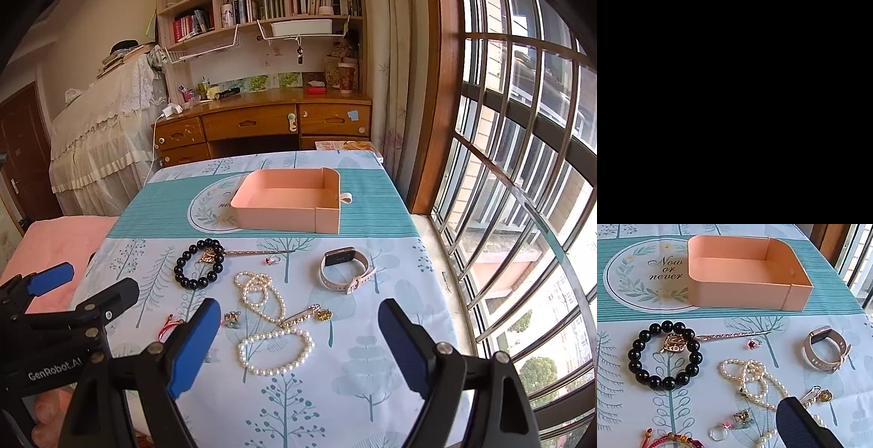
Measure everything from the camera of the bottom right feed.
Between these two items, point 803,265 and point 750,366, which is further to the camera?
point 803,265

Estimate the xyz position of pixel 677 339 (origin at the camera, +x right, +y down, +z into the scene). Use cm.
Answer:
(-7.0, 0.4, 31.2)

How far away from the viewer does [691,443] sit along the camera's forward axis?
0.236 metres

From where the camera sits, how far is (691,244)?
0.400 meters

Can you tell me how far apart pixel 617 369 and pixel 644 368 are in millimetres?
32

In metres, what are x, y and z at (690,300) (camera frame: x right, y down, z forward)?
(-0.062, -0.050, 0.360)

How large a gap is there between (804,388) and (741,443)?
0.350 ft

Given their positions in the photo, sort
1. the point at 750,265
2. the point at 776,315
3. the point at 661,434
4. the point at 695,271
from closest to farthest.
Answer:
the point at 661,434, the point at 776,315, the point at 695,271, the point at 750,265

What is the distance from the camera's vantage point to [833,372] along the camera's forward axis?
13.08 inches

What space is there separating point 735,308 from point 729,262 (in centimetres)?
11.3

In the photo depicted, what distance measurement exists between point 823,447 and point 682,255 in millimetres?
419

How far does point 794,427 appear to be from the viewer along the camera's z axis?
103 mm

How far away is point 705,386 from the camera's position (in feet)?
0.940

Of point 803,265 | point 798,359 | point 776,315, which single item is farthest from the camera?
point 803,265

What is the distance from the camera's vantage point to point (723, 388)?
29.0 cm

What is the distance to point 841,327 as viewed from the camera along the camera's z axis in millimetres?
395

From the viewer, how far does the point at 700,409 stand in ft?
0.879

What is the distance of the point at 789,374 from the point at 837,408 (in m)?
0.078

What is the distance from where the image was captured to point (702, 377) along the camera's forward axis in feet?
0.962

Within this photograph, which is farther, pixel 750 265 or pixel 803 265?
pixel 803 265

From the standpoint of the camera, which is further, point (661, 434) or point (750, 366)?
point (750, 366)

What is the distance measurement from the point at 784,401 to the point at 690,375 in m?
0.186

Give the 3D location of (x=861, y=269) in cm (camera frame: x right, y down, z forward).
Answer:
(48.6, -23.1, 86.7)
